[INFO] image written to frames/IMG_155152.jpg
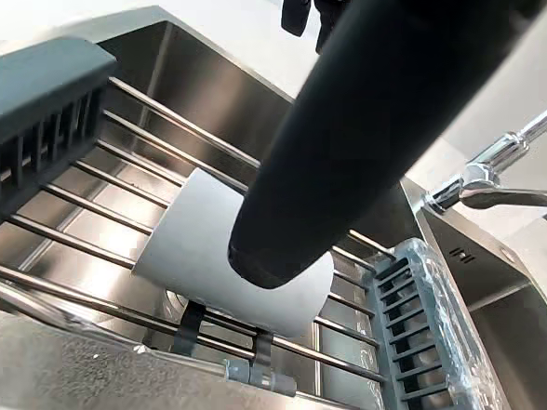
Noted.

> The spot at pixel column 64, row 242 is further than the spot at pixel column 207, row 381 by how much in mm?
about 34 mm
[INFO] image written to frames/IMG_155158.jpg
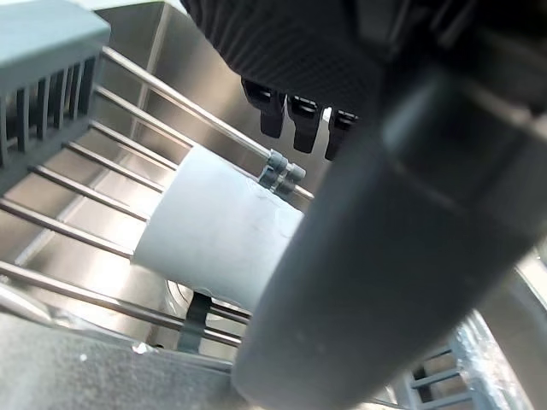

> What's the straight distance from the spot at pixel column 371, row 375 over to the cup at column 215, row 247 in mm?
about 79 mm
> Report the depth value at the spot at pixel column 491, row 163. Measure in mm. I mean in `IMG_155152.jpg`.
about 386 mm
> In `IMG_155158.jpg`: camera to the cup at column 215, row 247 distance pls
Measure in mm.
about 117 mm
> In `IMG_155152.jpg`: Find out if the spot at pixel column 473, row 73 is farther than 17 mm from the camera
yes
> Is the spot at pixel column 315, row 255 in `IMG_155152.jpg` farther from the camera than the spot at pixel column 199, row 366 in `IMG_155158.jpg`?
no
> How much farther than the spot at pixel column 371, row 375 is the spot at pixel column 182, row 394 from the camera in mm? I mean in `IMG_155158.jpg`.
about 34 mm
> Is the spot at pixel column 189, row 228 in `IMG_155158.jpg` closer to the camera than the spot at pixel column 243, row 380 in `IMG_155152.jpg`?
no
